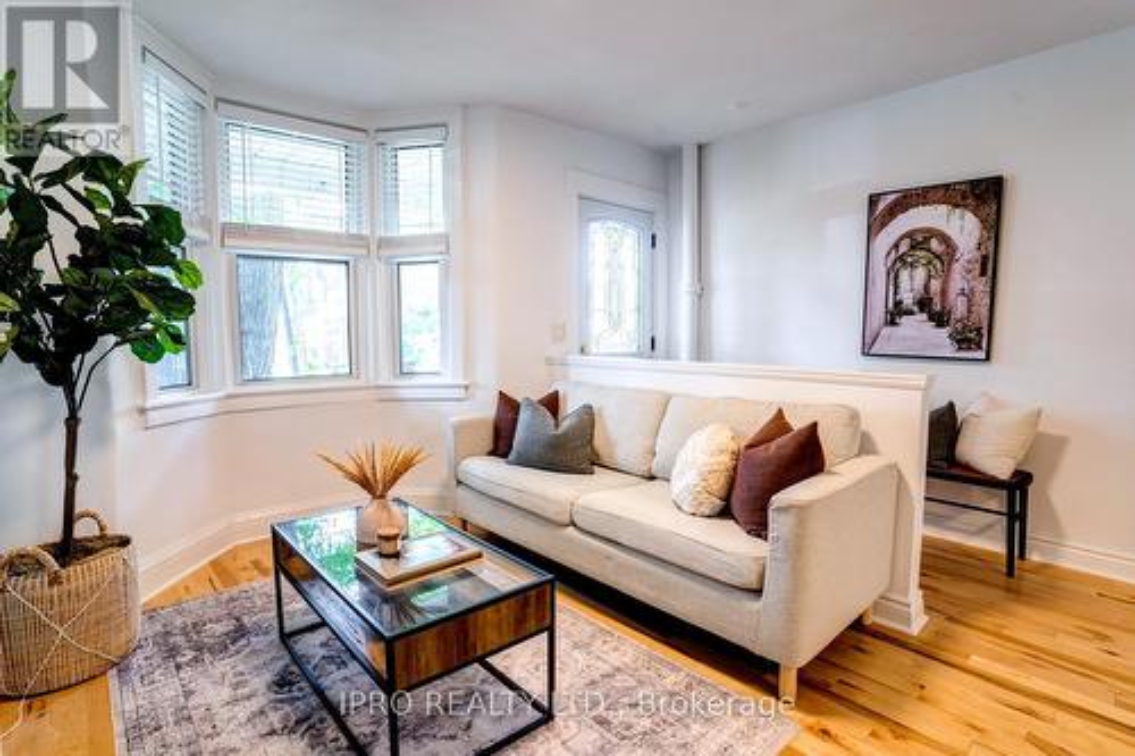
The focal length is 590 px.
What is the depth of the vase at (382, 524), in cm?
204.9
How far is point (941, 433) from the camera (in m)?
3.10
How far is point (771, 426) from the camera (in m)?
2.32
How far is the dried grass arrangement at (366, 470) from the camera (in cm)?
204.7
